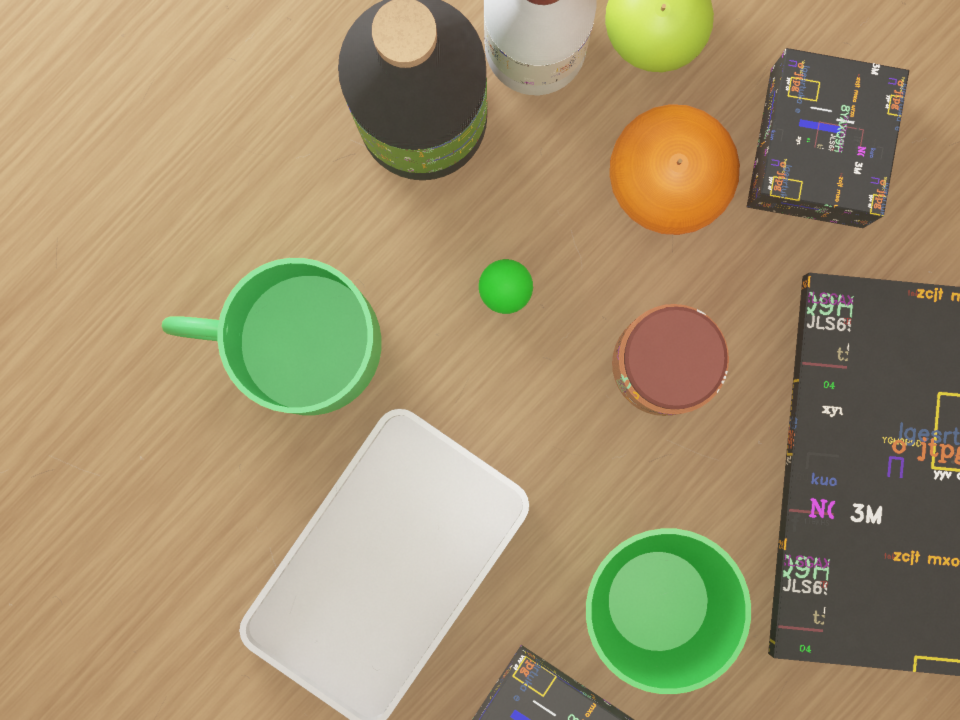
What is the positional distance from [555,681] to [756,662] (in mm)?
137

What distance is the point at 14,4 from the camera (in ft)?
4.793

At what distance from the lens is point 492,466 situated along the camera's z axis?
1450 mm

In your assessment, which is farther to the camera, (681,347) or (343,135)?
(343,135)

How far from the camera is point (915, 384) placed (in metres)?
1.420

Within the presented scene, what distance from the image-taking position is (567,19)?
1291 millimetres

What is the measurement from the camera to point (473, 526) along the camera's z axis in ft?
4.743

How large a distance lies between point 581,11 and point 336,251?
0.782 feet

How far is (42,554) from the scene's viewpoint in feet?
4.756

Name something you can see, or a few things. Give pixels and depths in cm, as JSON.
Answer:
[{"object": "ball", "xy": [505, 286], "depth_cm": 142.2}, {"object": "mug", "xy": [293, 337], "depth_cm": 144.9}]

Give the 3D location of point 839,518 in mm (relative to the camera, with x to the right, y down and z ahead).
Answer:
(205, 90, 1417)

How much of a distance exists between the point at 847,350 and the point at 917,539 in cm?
11.5

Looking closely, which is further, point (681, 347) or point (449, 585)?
point (449, 585)

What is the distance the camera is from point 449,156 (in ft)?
4.498

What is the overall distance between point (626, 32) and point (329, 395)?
0.271m

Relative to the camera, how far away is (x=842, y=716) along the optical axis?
1.444 m

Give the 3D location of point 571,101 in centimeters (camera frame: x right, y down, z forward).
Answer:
(5.4, -15.2, 145.7)
